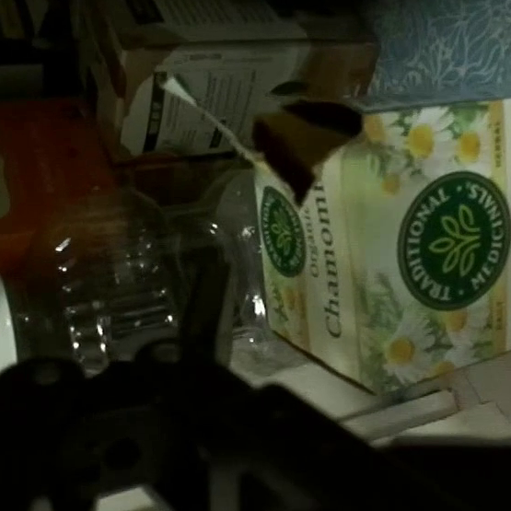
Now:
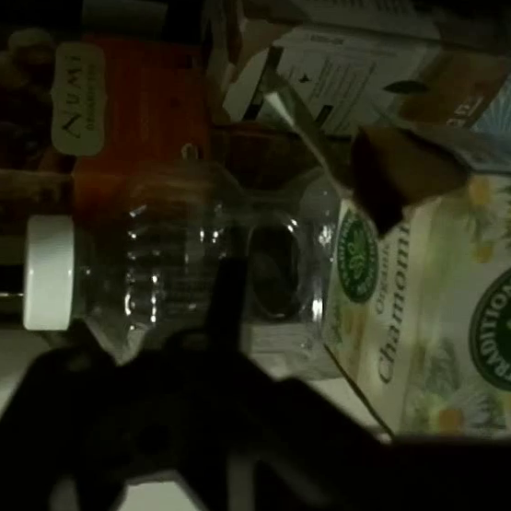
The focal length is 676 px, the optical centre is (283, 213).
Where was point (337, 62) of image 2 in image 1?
[219, 76]
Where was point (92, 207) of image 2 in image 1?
[12, 267]
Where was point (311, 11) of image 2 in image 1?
[185, 33]
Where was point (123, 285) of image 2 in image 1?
[64, 322]
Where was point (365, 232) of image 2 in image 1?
[285, 208]
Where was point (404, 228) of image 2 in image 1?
[318, 187]
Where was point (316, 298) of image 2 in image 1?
[255, 294]
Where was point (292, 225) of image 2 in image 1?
[213, 228]
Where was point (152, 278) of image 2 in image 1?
[92, 304]
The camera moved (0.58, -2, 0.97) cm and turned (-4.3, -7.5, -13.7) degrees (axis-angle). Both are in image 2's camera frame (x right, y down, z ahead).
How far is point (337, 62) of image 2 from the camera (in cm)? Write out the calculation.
Match in image 1: (219, 76)
Lens distortion: small
Corrected for the turn = (219, 76) rotated by (4.3, 7.5, 13.7) degrees = (348, 22)
Shift in y = 22 − 62 = -40 px
Pixels from centre = 22 − 213 = -191 px
Depth = (focal length × move down − pixels from centre × move ahead) ÷ shift = (676 × (-2) − (-191) × 0.97) ÷ (-40) = (-1352 − (-185.27)) ÷ (-40) = -1166.73 ÷ (-40) = 29.2 cm
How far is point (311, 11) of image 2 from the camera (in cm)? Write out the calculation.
Match in image 1: (185, 33)
Lens distortion: small
Corrected for the turn = (185, 33) rotated by (4.3, 7.5, 13.7) degrees = (324, -29)
Shift in y = -29 − 11 = -40 px
Pixels from centre = -29 − 213 = -242 px
Depth = (focal length × move down − pixels from centre × move ahead) ÷ shift = (676 × (-2) − (-242) × 0.97) ÷ (-40) = (-1352 − (-234.74)) ÷ (-40) = -1117.26 ÷ (-40) = 27.9 cm
